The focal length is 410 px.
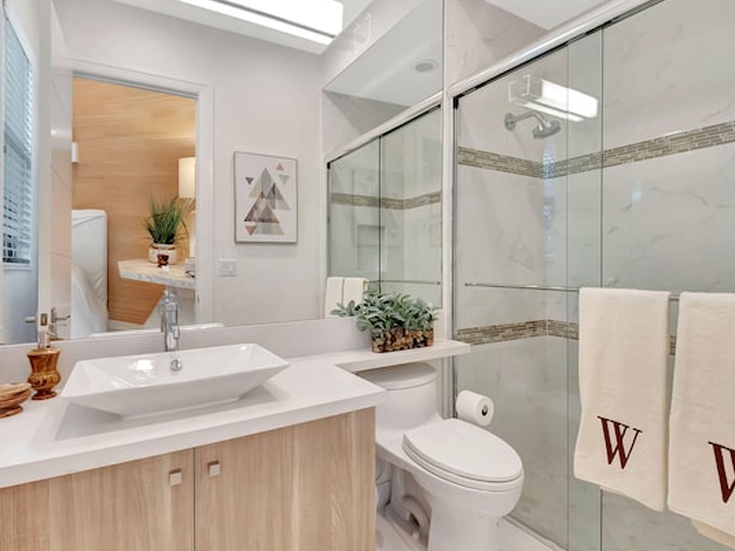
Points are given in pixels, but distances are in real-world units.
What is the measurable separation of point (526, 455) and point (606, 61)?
2007 mm

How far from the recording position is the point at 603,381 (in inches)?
59.1

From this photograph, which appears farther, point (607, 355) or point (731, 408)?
point (607, 355)

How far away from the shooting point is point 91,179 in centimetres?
133

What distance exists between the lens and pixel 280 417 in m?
1.03

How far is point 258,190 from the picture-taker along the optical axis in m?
1.60

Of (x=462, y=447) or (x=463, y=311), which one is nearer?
(x=462, y=447)

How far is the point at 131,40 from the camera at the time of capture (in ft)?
4.46

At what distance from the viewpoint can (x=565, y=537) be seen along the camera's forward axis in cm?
185

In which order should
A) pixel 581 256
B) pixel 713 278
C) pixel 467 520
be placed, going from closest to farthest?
1. pixel 467 520
2. pixel 713 278
3. pixel 581 256

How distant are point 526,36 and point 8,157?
2407mm

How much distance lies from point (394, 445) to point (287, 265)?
846mm

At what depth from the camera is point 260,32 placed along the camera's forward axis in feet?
5.20

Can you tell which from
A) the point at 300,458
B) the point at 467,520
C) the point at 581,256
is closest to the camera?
the point at 300,458

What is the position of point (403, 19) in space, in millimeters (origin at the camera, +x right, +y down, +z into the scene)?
(175, -1273, 2038)

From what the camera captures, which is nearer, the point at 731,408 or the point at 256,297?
the point at 731,408

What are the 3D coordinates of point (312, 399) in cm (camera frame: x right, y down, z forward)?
(-15, 34, 113)

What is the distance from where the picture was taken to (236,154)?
5.09 ft

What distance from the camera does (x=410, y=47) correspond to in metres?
2.08

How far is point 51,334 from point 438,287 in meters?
1.60

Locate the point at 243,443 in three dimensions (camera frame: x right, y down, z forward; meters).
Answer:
(-0.31, 0.42, 1.02)

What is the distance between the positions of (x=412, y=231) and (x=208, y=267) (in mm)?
1062

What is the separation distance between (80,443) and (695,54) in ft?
8.79
